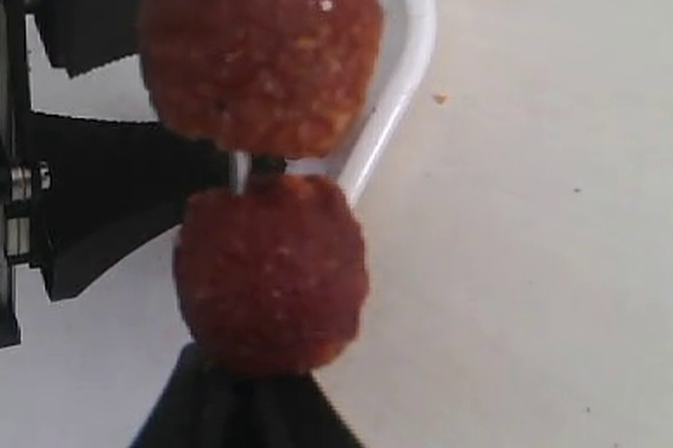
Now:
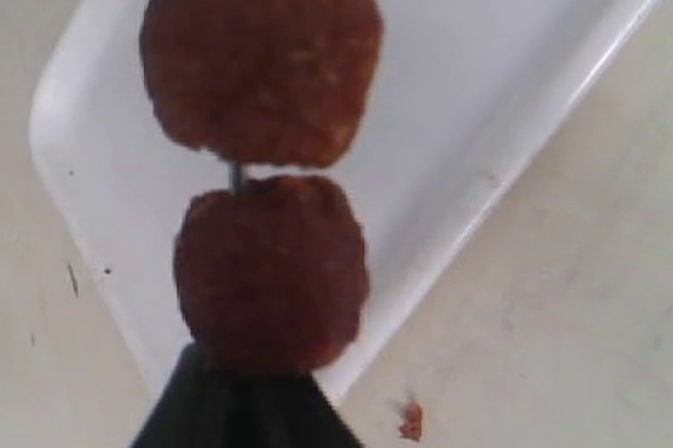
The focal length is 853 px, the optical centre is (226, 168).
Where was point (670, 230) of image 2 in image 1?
out of view
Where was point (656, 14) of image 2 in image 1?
hidden
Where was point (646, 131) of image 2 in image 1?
hidden
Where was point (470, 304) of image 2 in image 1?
out of view
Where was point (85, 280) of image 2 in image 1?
out of view
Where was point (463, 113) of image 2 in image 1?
hidden
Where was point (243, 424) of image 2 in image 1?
on the gripper
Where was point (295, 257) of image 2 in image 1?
moved
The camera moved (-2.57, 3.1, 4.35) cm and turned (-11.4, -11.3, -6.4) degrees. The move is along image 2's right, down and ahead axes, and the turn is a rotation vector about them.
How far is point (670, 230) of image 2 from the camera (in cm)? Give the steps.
Same point in image 1: out of view, so can't triangulate
Estimated depth ≈ 16.8 cm
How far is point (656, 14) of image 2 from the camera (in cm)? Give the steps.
Same point in image 1: hidden, so can't triangulate
Estimated depth ≈ 17.7 cm
